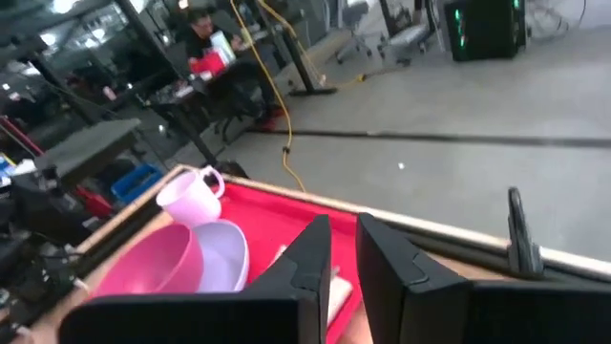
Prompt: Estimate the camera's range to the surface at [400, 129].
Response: 7 ft.

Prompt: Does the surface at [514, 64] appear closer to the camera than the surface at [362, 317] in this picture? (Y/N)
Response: N.

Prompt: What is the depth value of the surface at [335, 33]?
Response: 14 ft.

